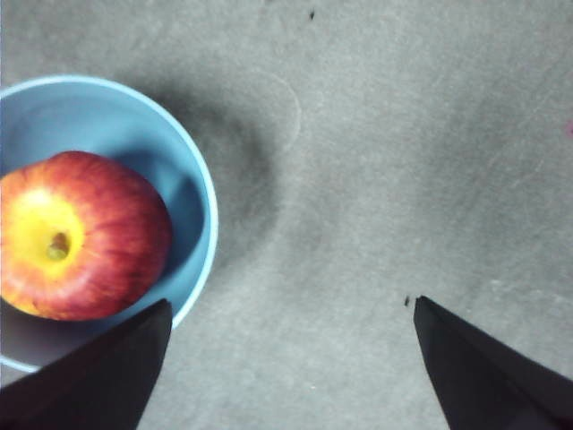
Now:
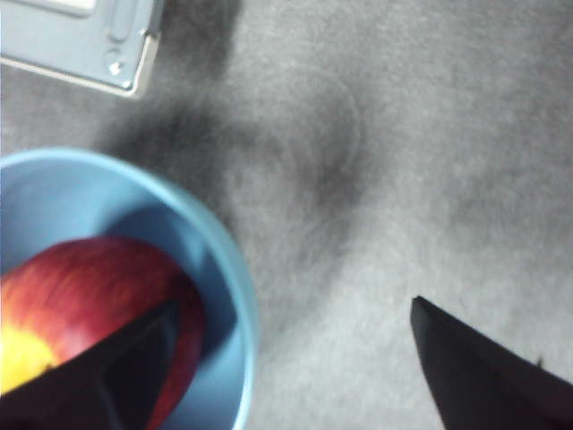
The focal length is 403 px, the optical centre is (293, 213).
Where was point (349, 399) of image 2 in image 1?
[269, 323]
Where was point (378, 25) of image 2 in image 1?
[319, 56]
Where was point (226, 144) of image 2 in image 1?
[200, 118]
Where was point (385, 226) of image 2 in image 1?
[310, 192]
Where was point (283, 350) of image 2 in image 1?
[222, 282]
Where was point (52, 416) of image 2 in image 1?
on the gripper
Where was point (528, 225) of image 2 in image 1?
[403, 201]
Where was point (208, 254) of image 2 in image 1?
[177, 191]
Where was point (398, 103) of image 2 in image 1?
[328, 109]
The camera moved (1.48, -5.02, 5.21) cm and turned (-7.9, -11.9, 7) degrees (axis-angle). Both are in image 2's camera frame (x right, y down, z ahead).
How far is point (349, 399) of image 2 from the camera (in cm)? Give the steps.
In image 1: (269, 323)
Lens distortion: small
Without the rotation = (269, 323) rotated by (7.9, 11.9, -7) degrees = (363, 263)
Shift in y = 263 − 399 = -136 px
Pixels from centre = 263 − 213 = 50 px
Depth = (focal length × move down − pixels from centre × move ahead) / shift = (403 × (-5.02) − 50 × 5.21) / (-136) = (-2023.06 − 260.5) / (-136) = -2283.56 / (-136) = 16.8 cm
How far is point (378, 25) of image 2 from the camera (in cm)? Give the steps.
In image 1: (319, 56)
Lens distortion: small
Without the rotation = (319, 56) rotated by (7.9, 11.9, -7) degrees = (385, -26)
Shift in y = -26 − 25 = -51 px
Pixels from centre = -26 − 213 = -239 px
Depth = (focal length × move down − pixels from centre × move ahead) / shift = (403 × (-5.02) − (-239) × 5.21) / (-51) = (-2023.06 − (-1245.19)) / (-51) = -777.87 / (-51) = 15.3 cm
